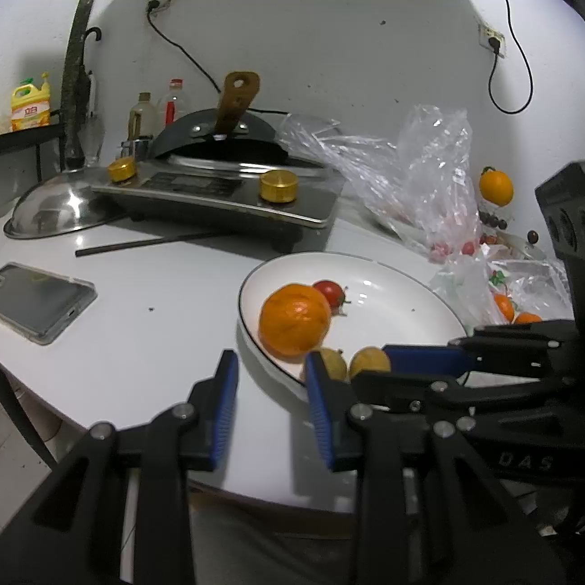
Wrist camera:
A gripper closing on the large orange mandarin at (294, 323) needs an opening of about 4.1 cm.
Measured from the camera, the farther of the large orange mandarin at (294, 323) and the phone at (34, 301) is the phone.
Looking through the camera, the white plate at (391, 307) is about 23.5 cm away.
